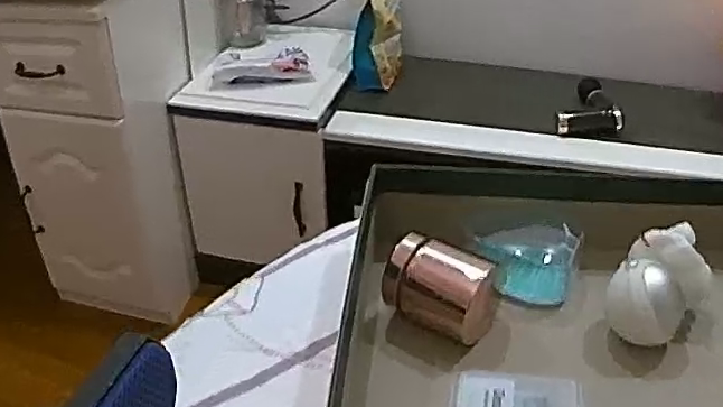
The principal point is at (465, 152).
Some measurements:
Taking the camera as the origin, where is the rose-gold canister? Express it as x, y, z in inches along x right, y down, z forward.
[-0.4, 2.8, 13.5]
